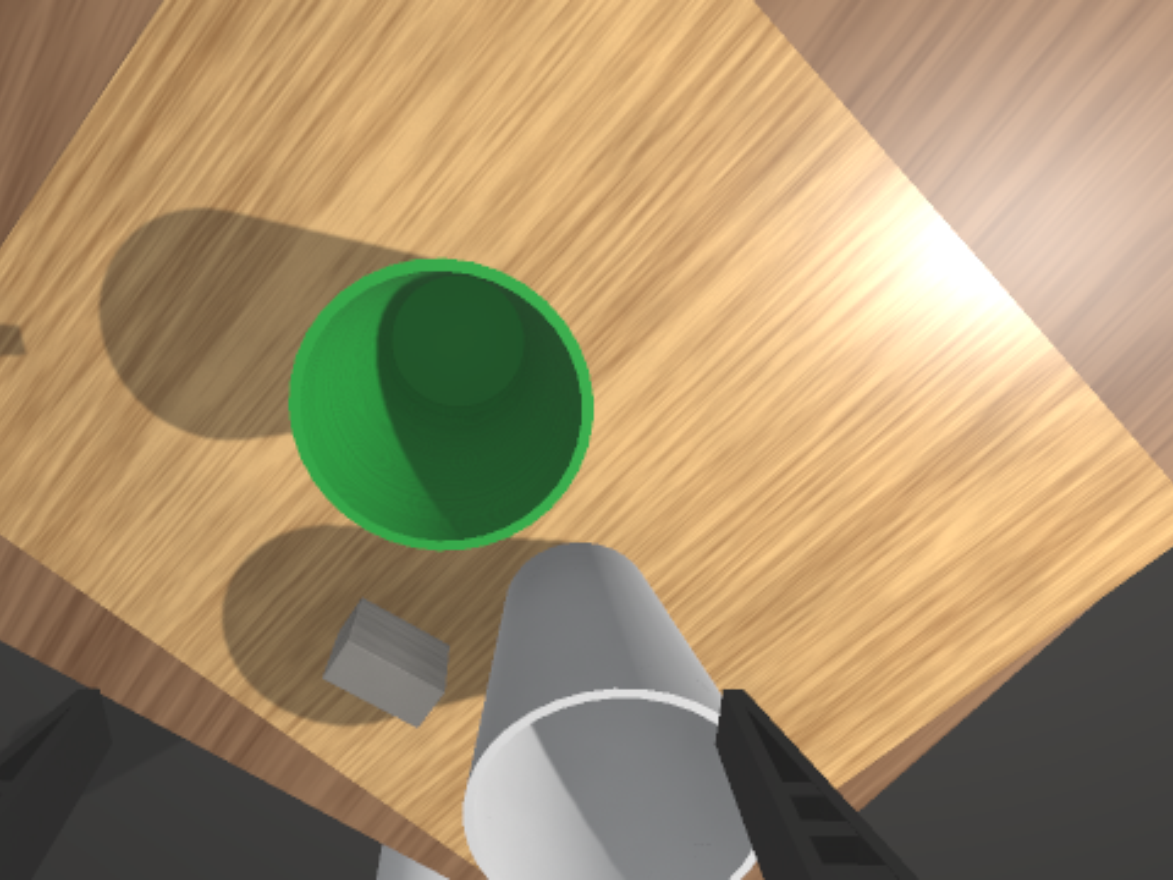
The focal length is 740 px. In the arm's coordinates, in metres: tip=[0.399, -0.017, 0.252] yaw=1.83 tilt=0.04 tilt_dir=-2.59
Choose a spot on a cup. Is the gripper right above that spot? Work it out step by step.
Cup: pixel (441, 404)
Spot straight below the gripper: (467, 362)
Offset right in the image ~ -0.010 m
Offset up in the image ~ -0.016 m
Image right, in the arm's axes = (cos(yaw), sin(yaw)) = (cos(1.83), sin(1.83)) = (-0.256, 0.967)
Image up, in the arm's axes = (-sin(yaw), cos(yaw)) = (-0.967, -0.256)
Move = offset right * image right + offset up * image up = -0.010 * (-0.256, 0.967) + (-0.016) * (-0.967, -0.256) = (0.018, -0.006) m
Goal = tip + move = (0.399, -0.017) + (0.018, -0.006) = (0.417, -0.023) m
Length of the move = sqrt(0.018**2 + (-0.006)**2) = 0.019 m
Lined up (within 0.02 m)? 0.019 < 0.02, so yes
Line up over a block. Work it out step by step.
Block: pixel (389, 663)
Spot straight below the gripper: (467, 362)
Offset right in the image ~ -0.031 m
Offset up in the image ~ -0.113 m
Image right, in the arm's axes = (cos(yaw), sin(yaw)) = (cos(1.83), sin(1.83)) = (-0.256, 0.967)
Image up, in the arm's axes = (-sin(yaw), cos(yaw)) = (-0.967, -0.256)
Move = offset right * image right + offset up * image up = -0.031 * (-0.256, 0.967) + (-0.113) * (-0.967, -0.256) = (0.117, -0.001) m
Goal = tip + move = (0.399, -0.017) + (0.117, -0.001) = (0.516, -0.018) m
Length of the move = sqrt(0.117**2 + (-0.001)**2) = 0.117 m
Lined up to begin with (within 0.02 m)? 0.117 >= 0.02, so no
